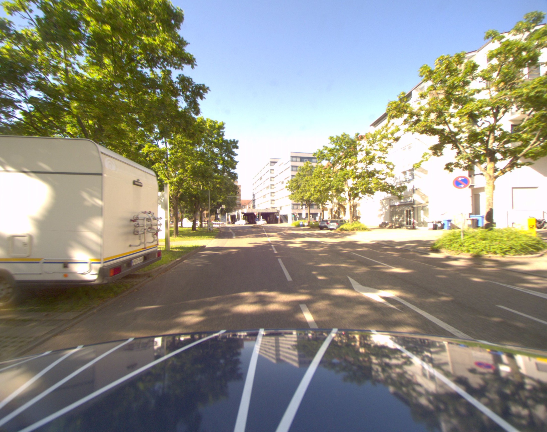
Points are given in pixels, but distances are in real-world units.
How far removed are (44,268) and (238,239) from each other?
14.7 metres

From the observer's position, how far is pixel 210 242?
16322 millimetres

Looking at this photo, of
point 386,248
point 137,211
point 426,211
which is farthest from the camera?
point 426,211

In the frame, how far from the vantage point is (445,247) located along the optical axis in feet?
33.6

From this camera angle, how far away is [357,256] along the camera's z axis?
9.69 metres

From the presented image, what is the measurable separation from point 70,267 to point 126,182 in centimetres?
184

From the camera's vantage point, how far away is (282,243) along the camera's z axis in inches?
584

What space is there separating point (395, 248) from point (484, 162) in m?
5.82

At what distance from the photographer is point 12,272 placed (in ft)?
10.8

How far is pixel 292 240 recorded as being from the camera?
16.8m

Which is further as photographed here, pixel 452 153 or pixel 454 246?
pixel 452 153

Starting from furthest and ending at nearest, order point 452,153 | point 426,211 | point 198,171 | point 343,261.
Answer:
point 426,211
point 452,153
point 198,171
point 343,261

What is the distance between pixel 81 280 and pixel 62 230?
2.89ft

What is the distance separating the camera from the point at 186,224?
49.4m

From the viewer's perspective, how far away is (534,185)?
21367mm

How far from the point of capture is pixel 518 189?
21341 mm

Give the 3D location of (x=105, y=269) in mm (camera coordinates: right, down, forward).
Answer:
(-2989, 949, 3679)

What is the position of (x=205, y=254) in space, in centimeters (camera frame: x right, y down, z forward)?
(-342, 192, 1063)

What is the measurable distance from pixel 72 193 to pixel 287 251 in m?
8.68

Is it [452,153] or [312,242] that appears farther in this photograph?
[452,153]

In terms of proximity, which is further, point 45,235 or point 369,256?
point 369,256

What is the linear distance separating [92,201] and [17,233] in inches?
51.2

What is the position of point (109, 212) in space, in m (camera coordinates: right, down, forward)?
(-2.99, -0.07, 3.77)
